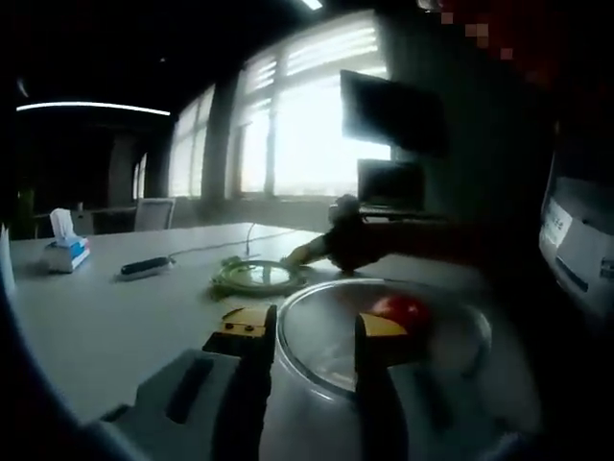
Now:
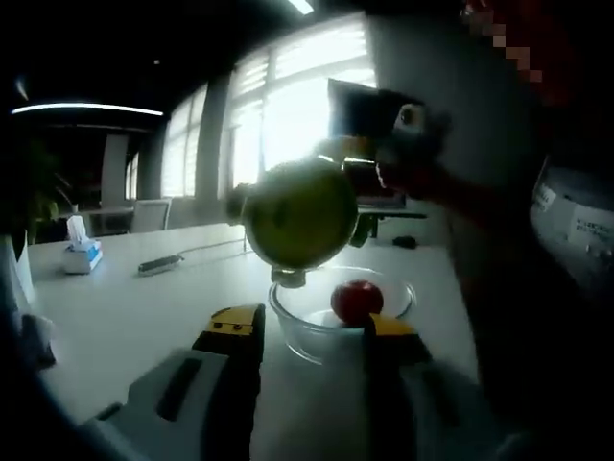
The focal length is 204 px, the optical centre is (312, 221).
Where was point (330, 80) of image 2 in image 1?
[342, 71]
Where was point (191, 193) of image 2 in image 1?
[197, 193]
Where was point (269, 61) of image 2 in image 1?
[277, 59]
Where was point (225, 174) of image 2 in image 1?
[233, 173]
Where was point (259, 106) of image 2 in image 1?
[268, 104]
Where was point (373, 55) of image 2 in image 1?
[384, 50]
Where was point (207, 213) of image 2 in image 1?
[212, 214]
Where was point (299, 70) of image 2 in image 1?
[309, 67]
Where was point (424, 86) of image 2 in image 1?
[438, 83]
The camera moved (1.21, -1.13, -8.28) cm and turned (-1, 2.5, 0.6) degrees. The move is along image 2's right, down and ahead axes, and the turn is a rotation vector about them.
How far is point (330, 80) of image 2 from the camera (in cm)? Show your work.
Same point in image 1: (342, 71)
Lens distortion: too large to triangulate
Depth ≈ 84.0 cm
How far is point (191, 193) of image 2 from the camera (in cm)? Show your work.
Same point in image 1: (197, 193)
Lens distortion: too large to triangulate
Depth ≈ 260.7 cm
